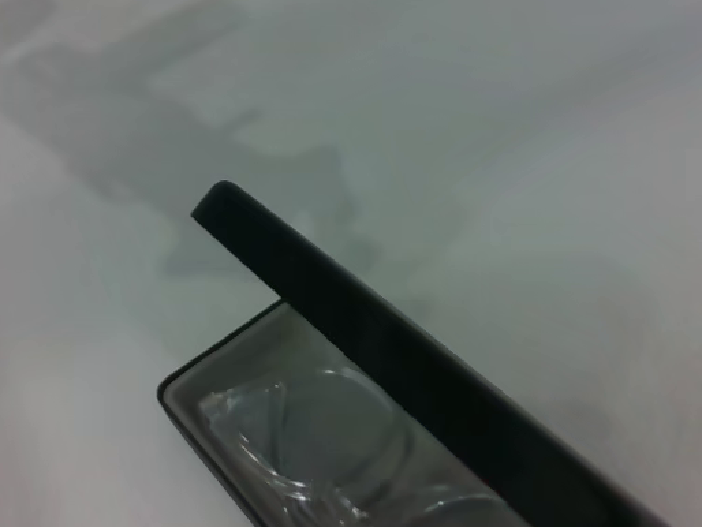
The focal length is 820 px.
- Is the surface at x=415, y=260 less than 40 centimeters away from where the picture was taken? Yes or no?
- yes
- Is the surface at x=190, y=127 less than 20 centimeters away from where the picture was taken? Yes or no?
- no
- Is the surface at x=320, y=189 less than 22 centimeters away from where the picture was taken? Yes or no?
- no
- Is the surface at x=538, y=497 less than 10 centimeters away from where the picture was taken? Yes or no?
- no
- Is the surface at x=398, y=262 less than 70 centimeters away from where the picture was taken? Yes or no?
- yes
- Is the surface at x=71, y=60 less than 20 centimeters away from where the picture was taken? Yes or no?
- no
